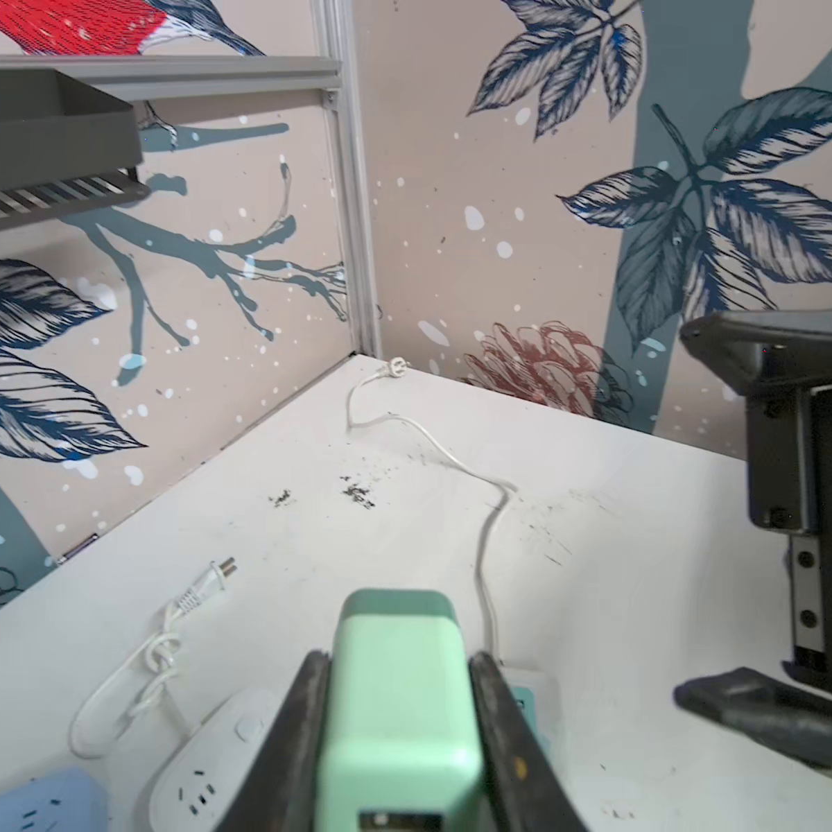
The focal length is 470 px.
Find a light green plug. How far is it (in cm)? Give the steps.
Pixel: (402, 749)
Edge pixels: (326, 710), (475, 714)
Size in pixels = √((475 − 326)² + (714 − 710)²) = 149 px
Physical size ≈ 2.3 cm
Depth = focal length × physical size / size in pixels = 470 × 2.3 / 149 = 7.3 cm
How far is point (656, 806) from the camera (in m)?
0.307
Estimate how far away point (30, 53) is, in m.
0.420
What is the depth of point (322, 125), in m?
0.708
